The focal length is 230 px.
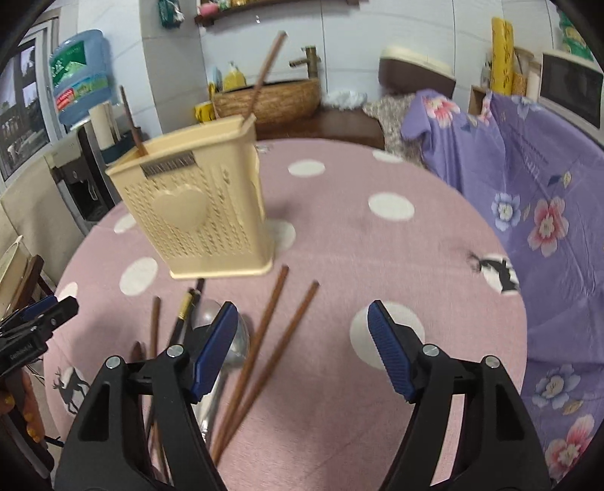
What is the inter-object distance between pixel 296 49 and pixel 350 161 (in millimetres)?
747

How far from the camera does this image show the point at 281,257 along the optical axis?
0.27 metres

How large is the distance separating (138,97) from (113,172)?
2.705 ft

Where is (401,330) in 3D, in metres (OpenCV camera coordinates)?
(0.040, 0.035, 0.084)

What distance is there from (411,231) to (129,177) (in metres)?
0.32

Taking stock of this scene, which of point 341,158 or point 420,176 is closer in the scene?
point 420,176

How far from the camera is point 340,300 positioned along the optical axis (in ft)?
0.73

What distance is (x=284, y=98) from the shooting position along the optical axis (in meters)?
0.59

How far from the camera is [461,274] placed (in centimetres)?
22.5

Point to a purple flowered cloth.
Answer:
[529,189]

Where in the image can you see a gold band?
(181, 317)

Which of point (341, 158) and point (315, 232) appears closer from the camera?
point (315, 232)

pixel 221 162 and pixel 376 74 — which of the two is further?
pixel 376 74

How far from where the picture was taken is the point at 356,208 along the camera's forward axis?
328 millimetres

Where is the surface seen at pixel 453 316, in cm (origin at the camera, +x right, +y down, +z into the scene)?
(15.2, 7.2, 18.9)

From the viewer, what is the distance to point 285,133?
0.62 meters

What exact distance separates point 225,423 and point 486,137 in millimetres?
823

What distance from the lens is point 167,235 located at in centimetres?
20.9

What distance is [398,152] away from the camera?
1.892 ft
